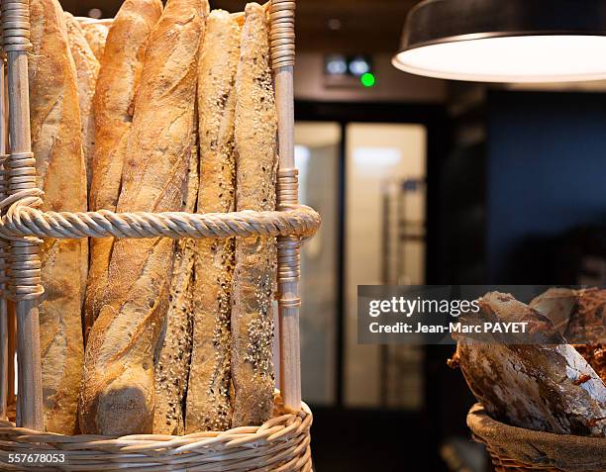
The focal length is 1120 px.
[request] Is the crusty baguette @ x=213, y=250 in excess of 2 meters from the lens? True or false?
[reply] false
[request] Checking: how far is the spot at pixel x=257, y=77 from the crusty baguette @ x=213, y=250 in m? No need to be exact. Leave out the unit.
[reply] 0.2
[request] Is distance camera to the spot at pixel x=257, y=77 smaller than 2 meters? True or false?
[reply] true
